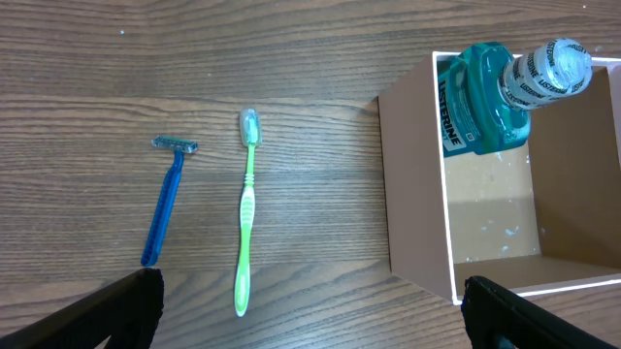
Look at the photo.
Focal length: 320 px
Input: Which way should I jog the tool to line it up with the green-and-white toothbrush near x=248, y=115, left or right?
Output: That's left.
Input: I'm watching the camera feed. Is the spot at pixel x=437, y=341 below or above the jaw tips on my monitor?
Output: The spot at pixel x=437, y=341 appears below the jaw tips in the camera image.
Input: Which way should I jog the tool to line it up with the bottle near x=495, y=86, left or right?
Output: That's right.
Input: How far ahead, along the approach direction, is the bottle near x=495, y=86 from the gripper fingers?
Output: Roughly 12.9 centimetres.
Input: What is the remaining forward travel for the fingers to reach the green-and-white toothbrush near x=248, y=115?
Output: About 20.5 centimetres, forward only.
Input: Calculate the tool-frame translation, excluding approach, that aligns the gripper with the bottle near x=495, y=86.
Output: Move 11.5 centimetres right and 3.6 centimetres up.
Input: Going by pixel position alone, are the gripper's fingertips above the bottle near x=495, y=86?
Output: No.
